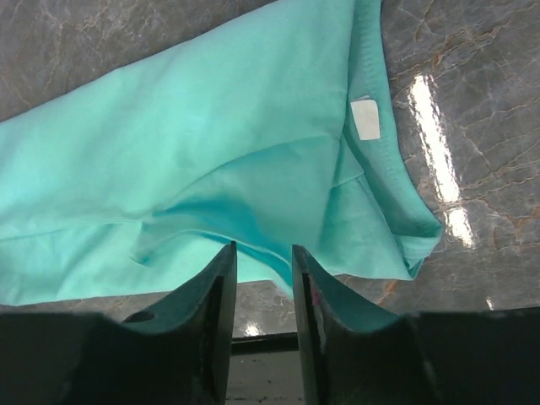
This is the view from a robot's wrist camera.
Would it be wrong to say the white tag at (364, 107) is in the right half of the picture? no
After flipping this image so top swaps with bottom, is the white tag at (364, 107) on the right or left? right
